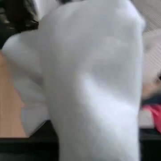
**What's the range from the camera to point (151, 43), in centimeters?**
28.2 cm

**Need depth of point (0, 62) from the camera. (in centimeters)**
54.4 cm

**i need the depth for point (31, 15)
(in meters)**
0.551 m

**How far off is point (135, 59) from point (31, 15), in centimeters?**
58.3 cm

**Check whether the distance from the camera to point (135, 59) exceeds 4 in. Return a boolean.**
false

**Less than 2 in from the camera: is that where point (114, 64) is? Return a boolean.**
false

